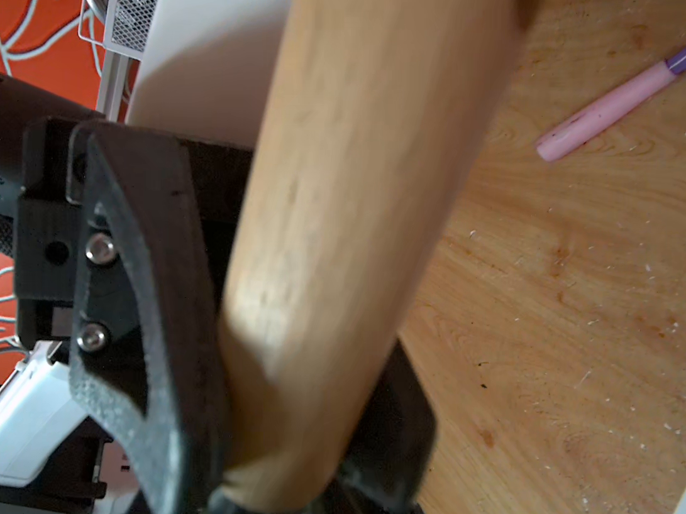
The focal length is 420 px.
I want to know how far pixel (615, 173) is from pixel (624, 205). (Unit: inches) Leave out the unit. 1.1
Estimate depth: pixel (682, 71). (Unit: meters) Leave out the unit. 0.381
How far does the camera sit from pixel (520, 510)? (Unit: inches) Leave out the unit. 16.0
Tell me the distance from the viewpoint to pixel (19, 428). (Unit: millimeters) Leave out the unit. 265
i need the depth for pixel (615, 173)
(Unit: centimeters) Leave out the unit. 40.5
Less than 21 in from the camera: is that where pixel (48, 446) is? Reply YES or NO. YES.
